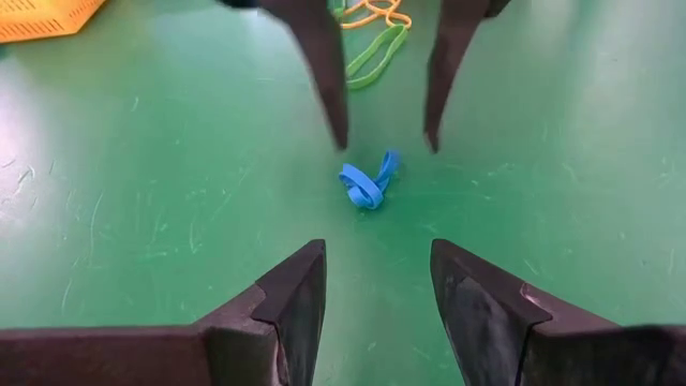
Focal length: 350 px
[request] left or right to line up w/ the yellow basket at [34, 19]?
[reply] Left.
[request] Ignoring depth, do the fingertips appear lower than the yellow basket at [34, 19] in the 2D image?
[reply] Yes.
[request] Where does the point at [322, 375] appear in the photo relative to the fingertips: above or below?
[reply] Below.
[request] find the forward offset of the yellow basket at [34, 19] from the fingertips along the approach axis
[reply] Around 28.2 centimeters.
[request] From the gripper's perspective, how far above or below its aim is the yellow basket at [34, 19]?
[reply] Up by 10.3 centimeters.
